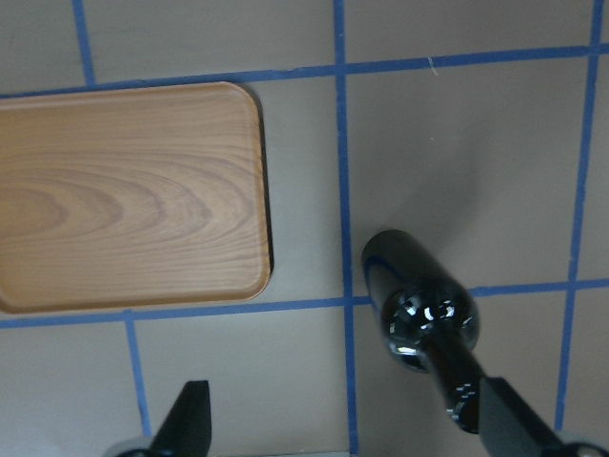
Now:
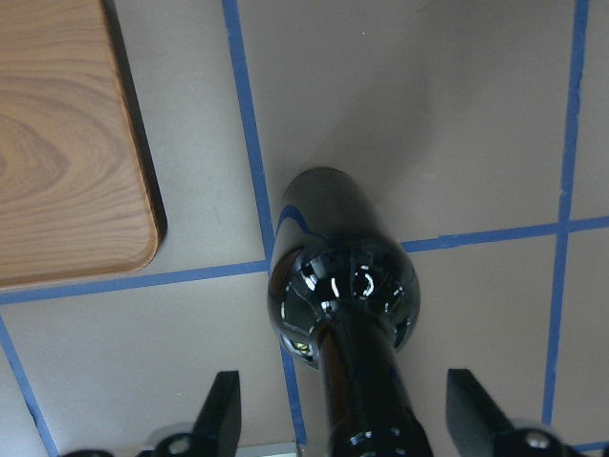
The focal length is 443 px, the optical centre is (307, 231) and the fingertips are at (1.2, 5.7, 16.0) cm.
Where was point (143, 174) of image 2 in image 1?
[267, 227]
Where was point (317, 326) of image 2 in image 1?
[422, 338]
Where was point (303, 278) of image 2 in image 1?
[405, 309]
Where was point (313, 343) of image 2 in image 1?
[418, 348]
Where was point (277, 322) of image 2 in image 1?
[387, 336]
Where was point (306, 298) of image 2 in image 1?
[409, 321]
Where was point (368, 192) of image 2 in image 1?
[428, 250]
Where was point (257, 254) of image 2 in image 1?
[338, 292]
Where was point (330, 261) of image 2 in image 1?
[423, 297]
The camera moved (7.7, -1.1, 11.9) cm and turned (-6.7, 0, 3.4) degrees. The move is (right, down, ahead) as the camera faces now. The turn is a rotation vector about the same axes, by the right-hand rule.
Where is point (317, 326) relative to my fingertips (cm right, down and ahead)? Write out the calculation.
Match in image 1: (422, 338)
Lens distortion: small
Corrected for the turn = (422, 338) rotated by (6.7, 0, -3.4) degrees = (424, 278)
Parallax in x = 424 − 317 = 107 px
Pixels from centre = 424 − 307 = 117 px
Depth = (focal length × move right − pixels from centre × move ahead) / parallax = (443 × 7.7 − 117 × 11.9) / 107 = (3411.1 − 1392.3) / 107 = 2018.8 / 107 = 18.9 cm
Right of the camera = (x − centre x) × depth / focal length = (317 − 307) × 18.9 / 443 = 0.4 cm
Down from the camera = (y − centre y) × depth / focal length = (326 − 231) × 18.9 / 443 = 4.1 cm
Offset = (right, down, depth) − fingertips = (0.4, 4.1, 18.9) − (1.2, 5.7, 16.0) = (-0.8, -1.6, 2.9) cm
Between the fingers? no
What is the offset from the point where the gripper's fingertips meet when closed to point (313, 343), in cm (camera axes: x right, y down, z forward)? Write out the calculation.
Match in image 1: (418, 348)
Lens distortion: small
Corrected for the turn = (418, 348) rotated by (6.7, 0, -3.4) degrees = (421, 287)
Parallax in x = 421 − 313 = 108 px
Pixels from centre = 421 − 307 = 114 px
Depth = (focal length × move right − pixels from centre × move ahead) / parallax = (443 × 7.7 − 114 × 11.9) / 108 = (3411.1 − 1356.6) / 108 = 2054.5 / 108 = 19.0 cm
Right of the camera = (x − centre x) × depth / focal length = (313 − 307) × 19.0 / 443 = 0.3 cm
Down from the camera = (y − centre y) × depth / focal length = (343 − 231) × 19.0 / 443 = 4.8 cm
Offset = (right, down, depth) − fingertips = (0.3, 4.8, 19.0) − (1.2, 5.7, 16.0) = (-0.9, -0.9, 3.0) cm
Between the fingers? no
